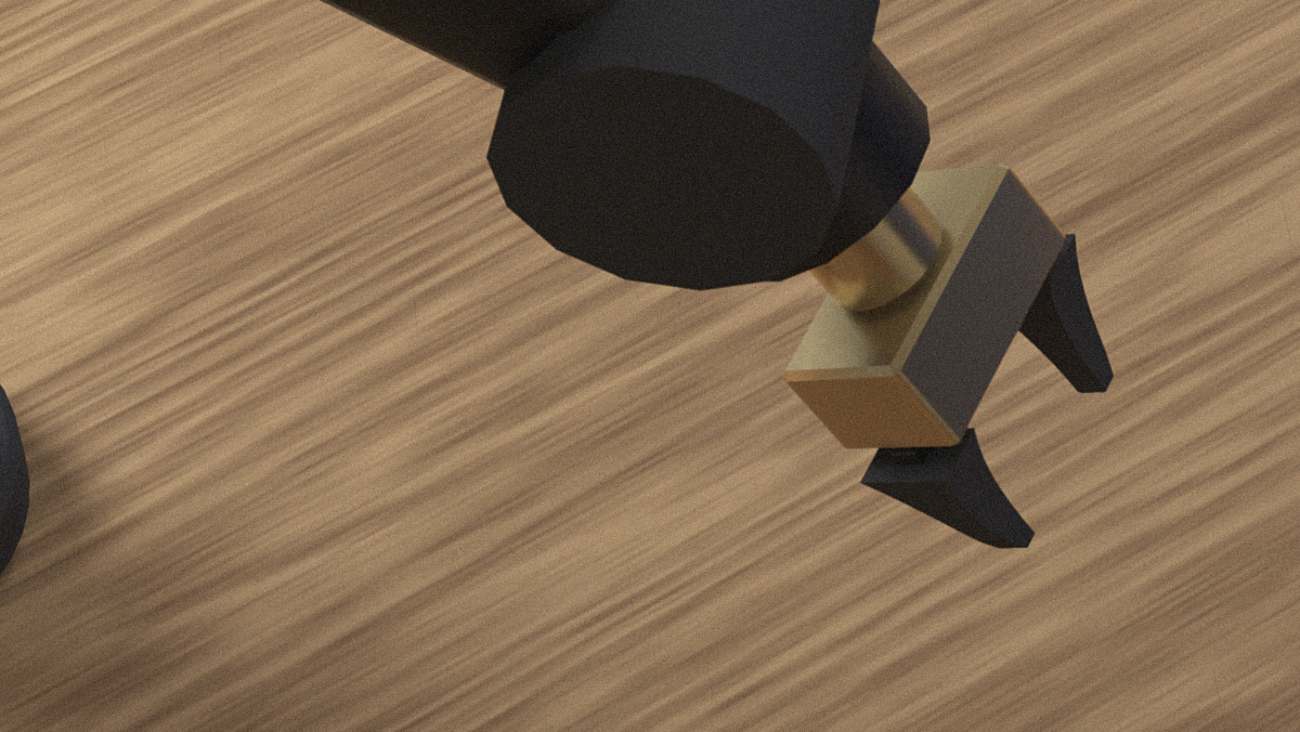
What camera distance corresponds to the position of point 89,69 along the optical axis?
1.595m

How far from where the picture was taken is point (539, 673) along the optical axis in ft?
4.685

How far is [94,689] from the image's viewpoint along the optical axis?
1.425 m

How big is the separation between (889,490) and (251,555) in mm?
315

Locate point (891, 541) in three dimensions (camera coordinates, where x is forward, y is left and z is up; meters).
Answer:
(1.461, -0.093, -0.067)

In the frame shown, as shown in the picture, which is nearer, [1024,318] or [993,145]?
[1024,318]

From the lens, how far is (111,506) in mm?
1471

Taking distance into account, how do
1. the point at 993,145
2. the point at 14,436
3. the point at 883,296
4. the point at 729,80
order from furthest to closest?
1. the point at 993,145
2. the point at 14,436
3. the point at 883,296
4. the point at 729,80

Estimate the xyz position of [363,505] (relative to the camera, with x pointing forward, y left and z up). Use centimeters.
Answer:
(147.1, 11.1, -5.4)

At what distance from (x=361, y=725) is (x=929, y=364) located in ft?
1.035

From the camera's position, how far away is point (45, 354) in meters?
1.512

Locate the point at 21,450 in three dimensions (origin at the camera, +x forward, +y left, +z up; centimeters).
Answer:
(145.5, 24.0, -3.2)

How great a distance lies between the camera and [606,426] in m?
1.491

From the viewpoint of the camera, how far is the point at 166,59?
159.8cm

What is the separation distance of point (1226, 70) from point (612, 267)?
0.487 meters

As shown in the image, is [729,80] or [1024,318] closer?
[729,80]

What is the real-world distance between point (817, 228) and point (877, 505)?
0.336 metres

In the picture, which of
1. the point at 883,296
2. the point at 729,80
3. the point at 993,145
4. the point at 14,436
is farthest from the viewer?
the point at 993,145

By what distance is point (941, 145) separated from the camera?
157.1 cm

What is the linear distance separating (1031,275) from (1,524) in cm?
42.4

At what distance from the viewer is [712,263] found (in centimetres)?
117.5

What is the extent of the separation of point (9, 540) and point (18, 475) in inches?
0.99
